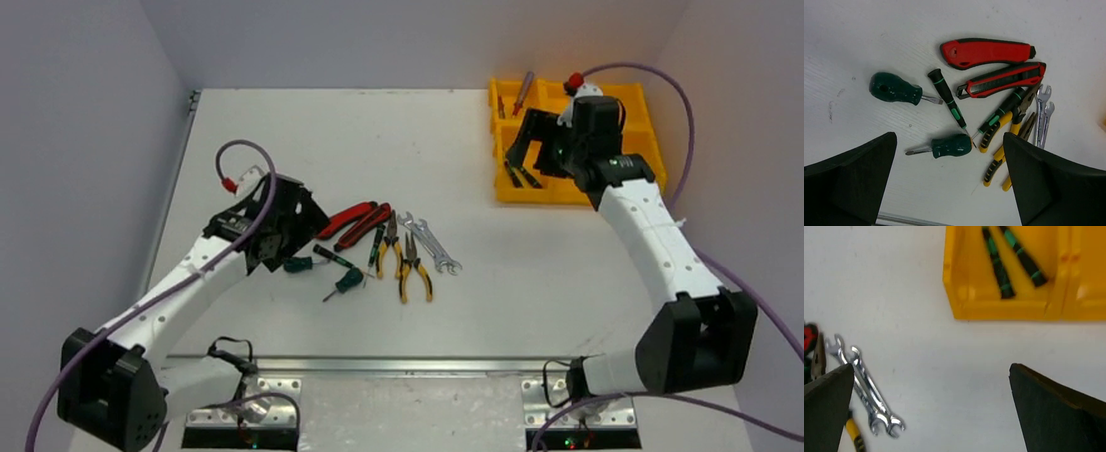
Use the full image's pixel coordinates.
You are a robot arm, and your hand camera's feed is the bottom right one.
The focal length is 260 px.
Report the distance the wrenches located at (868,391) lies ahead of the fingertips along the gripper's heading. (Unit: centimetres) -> 10.5 centimetres
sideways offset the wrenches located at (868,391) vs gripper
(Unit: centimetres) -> left by 9.3 centimetres
